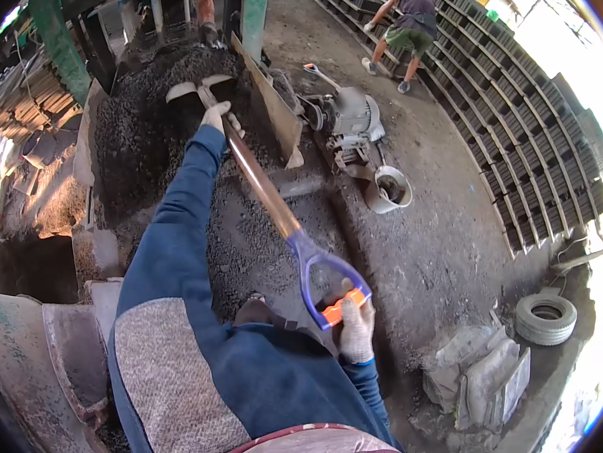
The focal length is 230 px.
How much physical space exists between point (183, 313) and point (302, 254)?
256 mm

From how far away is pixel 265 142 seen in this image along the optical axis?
2.081ft

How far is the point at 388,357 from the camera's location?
116.4cm

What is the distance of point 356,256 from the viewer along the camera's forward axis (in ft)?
4.378

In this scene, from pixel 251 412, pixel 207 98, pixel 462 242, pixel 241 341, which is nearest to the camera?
pixel 251 412

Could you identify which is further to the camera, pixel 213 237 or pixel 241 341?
pixel 213 237

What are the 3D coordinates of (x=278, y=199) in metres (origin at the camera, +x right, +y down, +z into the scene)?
(-0.044, -0.052, 0.438)

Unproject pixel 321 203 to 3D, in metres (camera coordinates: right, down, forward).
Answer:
(0.129, -0.152, 1.509)

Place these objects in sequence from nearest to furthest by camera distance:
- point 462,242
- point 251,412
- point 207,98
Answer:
point 251,412, point 207,98, point 462,242

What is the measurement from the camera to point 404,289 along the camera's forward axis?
1.229 meters

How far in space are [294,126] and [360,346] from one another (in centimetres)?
47.9

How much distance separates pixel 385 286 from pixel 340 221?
49.2 centimetres

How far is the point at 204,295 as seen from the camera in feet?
0.772

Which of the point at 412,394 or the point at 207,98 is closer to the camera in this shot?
the point at 207,98

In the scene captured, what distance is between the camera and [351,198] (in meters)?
1.335

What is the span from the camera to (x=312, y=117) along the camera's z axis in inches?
44.99

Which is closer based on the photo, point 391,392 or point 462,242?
point 391,392

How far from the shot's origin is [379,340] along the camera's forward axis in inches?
47.54

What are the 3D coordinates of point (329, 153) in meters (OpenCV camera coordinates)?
(0.164, -0.424, 1.296)

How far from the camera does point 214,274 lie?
124.4 centimetres

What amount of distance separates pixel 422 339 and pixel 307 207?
1.106 m

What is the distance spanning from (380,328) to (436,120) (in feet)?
6.158

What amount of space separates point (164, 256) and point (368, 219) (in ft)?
4.011
